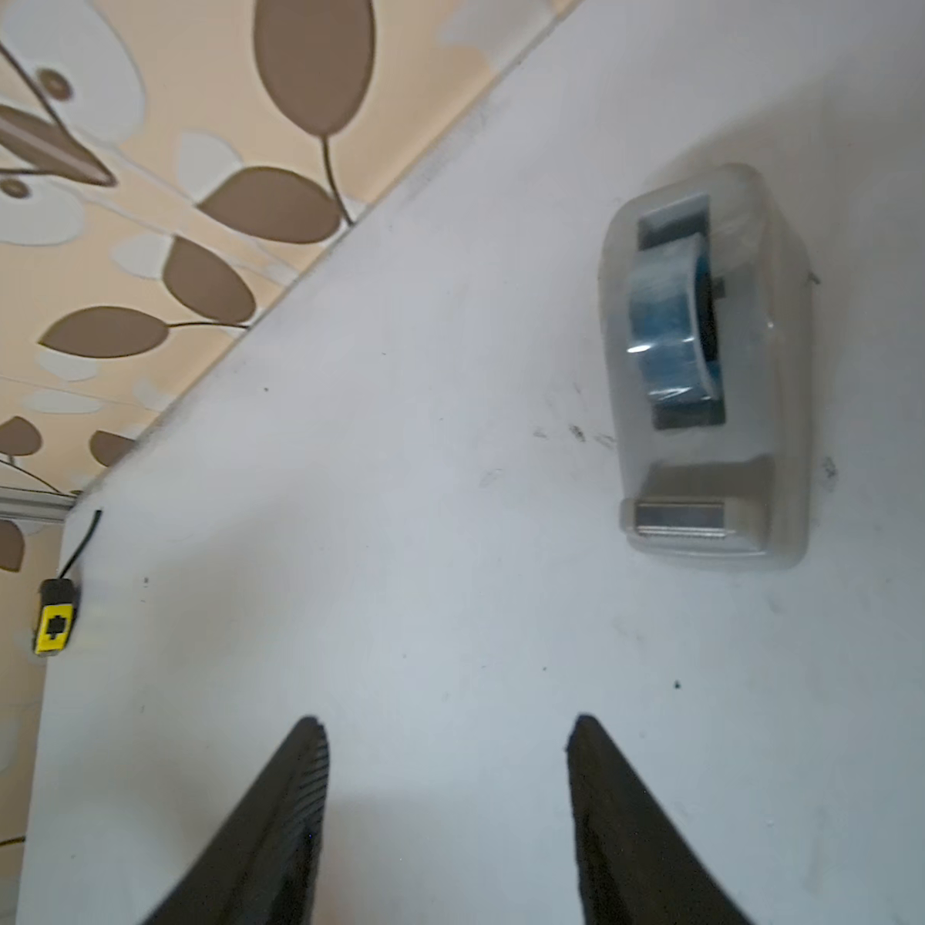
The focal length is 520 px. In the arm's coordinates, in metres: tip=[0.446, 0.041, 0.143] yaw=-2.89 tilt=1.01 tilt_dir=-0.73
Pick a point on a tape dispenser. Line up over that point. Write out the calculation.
Tape dispenser: pixel (707, 376)
Going straight down, the gripper lands at: (679, 696)
Error right in the image ≈ 0.037 m
Error up in the image ≈ 0.088 m
Image right, in the arm's axes = (cos(yaw), sin(yaw)) = (cos(-2.89), sin(-2.89)) = (-0.969, -0.249)
Image up, in the arm's axes = (-sin(yaw), cos(yaw)) = (0.249, -0.969)
Move = error right × image right + error up × image up = 0.037 × (-0.969, -0.249) + 0.088 × (0.249, -0.969) = (-0.014, -0.094) m
Goal = tip + move = (0.446, 0.041) + (-0.014, -0.094) = (0.432, -0.053) m
Length of the move = √((-0.014)² + (-0.094)²) = 0.095 m
Lined up before moving (within 0.02 m)? 0.095 ≥ 0.02, so no
